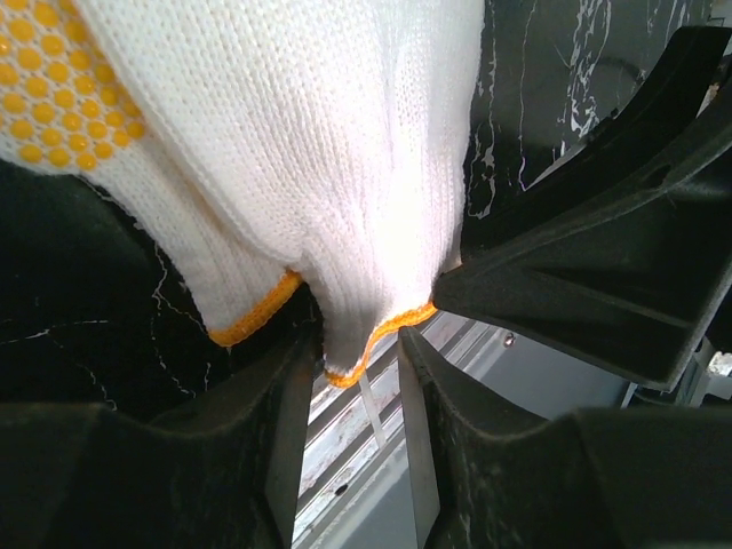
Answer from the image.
How far away does the spot at pixel x=165, y=387 sit from the point where this was shot?
=> about 12.0 centimetres
What's the camera depth reading for the spot at pixel x=495, y=273?
=> about 15.3 centimetres
I'd like the distance from the camera to the spot at pixel x=121, y=22.
=> about 7.2 centimetres
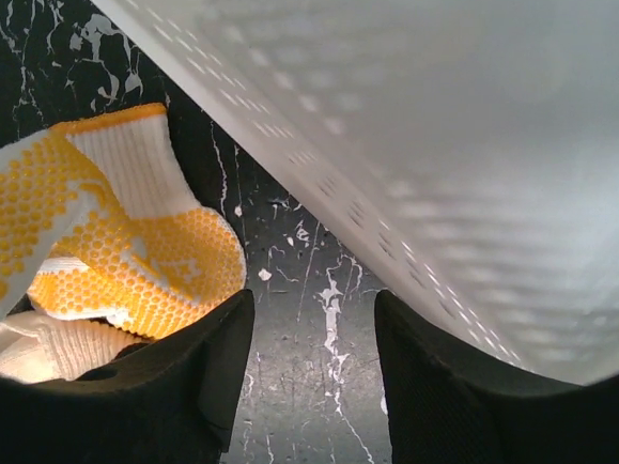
How far away does the spot at pixel x=26, y=96 sit from the point where this was shot?
=> about 22.2 centimetres
What's the camera depth reading for the spot at pixel x=405, y=220?
=> about 20.9 centimetres
I'd like the distance from the camera to the spot at pixel x=24, y=6.
=> about 21.4 centimetres
